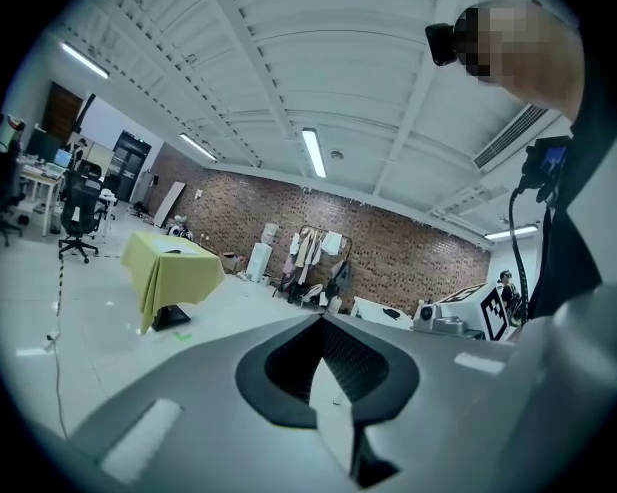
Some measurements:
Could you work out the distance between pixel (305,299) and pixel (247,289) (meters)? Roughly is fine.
about 1.1 m
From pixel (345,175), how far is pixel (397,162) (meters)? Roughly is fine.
about 1.3 m
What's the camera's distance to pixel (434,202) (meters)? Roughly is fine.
about 2.6 m
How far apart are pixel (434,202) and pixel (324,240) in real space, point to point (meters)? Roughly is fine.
about 2.6 m
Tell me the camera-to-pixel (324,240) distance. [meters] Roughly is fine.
about 2.9 m
